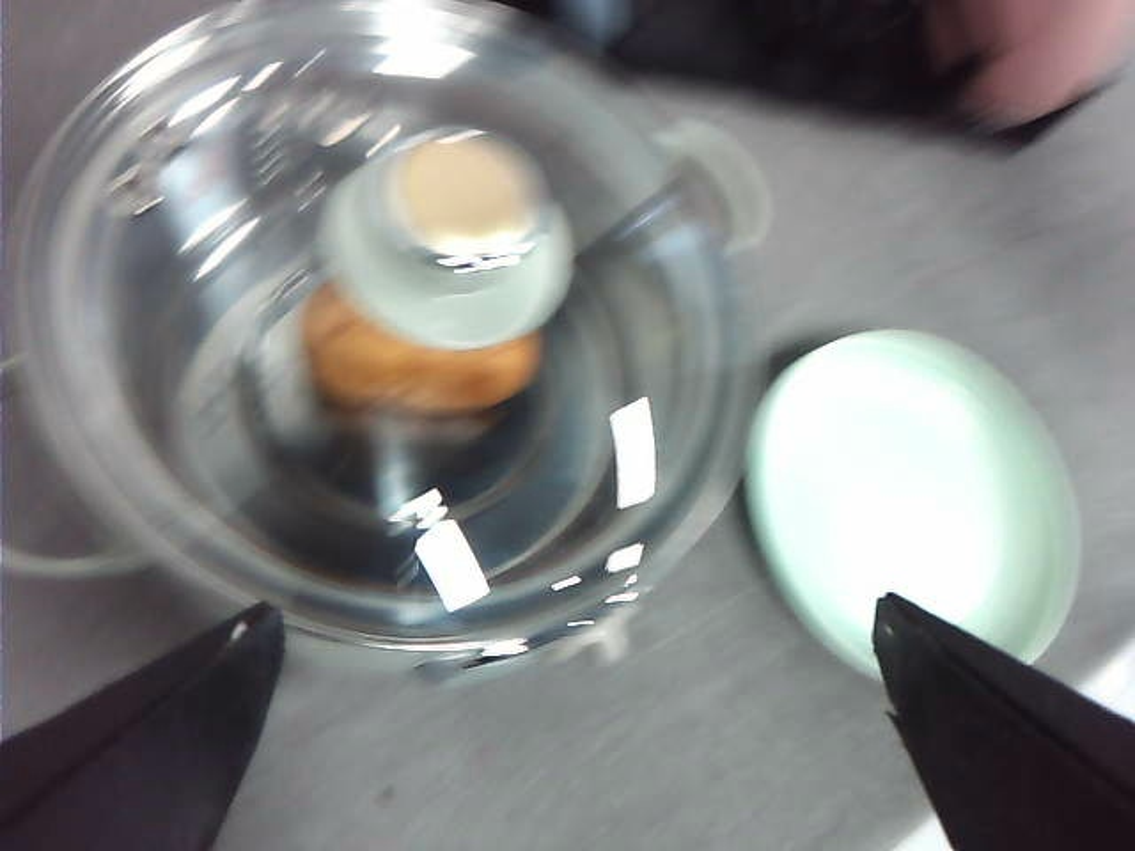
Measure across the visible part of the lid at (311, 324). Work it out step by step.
True size ≈ 23.6 cm
Edges: (20, 324), (738, 324)
Size in pixels = 738 - 20 = 718 px
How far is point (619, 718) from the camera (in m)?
0.385
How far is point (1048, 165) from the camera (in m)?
0.597
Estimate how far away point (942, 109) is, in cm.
55.5
